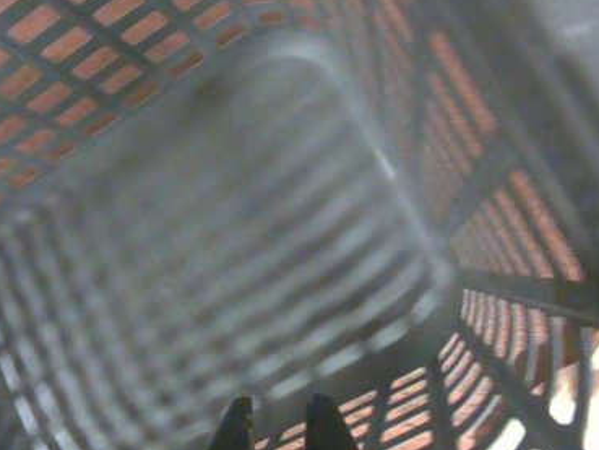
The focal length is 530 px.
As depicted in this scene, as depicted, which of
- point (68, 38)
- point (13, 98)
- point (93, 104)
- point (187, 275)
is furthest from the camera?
point (187, 275)

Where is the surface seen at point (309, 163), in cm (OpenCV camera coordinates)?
(0.6, -4.0, 34.3)

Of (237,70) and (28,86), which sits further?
(237,70)

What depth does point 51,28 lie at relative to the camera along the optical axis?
0.269 meters

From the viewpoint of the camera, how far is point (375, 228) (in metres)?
0.330

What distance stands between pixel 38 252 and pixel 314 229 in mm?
216

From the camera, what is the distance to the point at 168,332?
1.192ft

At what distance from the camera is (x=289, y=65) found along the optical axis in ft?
1.143

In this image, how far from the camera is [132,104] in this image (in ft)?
1.163

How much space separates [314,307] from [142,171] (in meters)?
0.157

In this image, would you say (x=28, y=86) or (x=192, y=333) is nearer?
(x=28, y=86)

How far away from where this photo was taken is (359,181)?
334 millimetres

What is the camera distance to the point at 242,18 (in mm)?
324

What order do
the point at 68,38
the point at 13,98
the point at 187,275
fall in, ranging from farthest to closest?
the point at 187,275 > the point at 13,98 > the point at 68,38

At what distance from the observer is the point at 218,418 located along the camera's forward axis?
0.350m

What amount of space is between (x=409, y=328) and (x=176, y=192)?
0.182 m

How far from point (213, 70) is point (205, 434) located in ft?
0.807

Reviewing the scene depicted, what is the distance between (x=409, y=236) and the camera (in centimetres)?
32.7

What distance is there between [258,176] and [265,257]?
0.054 meters

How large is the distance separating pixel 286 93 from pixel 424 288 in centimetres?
15.4

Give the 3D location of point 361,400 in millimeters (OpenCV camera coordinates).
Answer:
(38, 109, 328)

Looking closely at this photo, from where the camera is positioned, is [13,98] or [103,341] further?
[103,341]

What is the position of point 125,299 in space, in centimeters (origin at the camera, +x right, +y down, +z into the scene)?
(-12.4, 5.3, 37.3)
